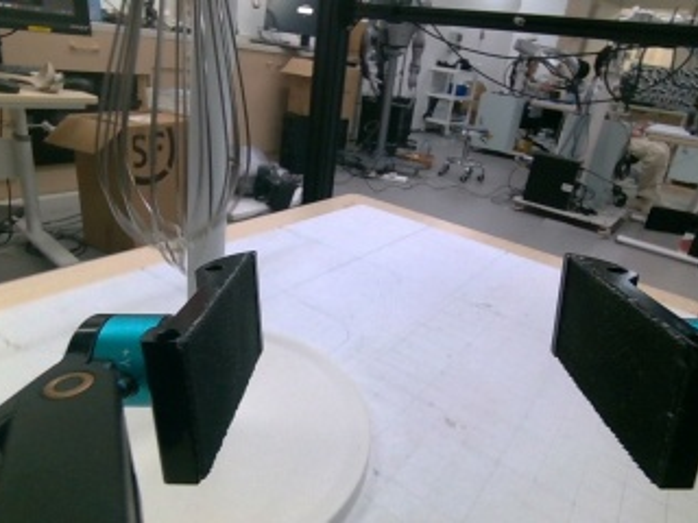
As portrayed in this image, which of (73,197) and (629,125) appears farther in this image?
(629,125)

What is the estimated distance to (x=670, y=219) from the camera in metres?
0.447

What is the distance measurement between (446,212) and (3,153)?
2.377 metres

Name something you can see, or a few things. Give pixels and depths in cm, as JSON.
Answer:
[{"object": "stand", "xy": [273, 426], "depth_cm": 29.5}]

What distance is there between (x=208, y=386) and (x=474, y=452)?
280 mm

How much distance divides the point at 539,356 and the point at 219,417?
0.417 metres

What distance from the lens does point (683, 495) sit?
299mm

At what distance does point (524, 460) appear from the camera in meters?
0.309

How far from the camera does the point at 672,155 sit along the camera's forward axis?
410.0cm

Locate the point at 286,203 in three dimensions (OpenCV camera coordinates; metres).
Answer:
(-0.359, -0.336, 2.756)

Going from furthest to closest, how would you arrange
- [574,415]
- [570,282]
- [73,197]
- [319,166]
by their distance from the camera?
[73,197] > [319,166] > [574,415] > [570,282]

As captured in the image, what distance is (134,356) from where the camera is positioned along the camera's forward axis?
0.255ft

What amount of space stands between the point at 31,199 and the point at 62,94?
546mm

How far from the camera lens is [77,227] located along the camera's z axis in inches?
86.21

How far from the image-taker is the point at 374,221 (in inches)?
29.75

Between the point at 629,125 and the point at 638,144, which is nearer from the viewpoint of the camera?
the point at 629,125

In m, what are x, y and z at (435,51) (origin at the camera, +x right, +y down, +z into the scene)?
(0.912, -2.224, 4.944)

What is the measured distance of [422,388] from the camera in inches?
14.41
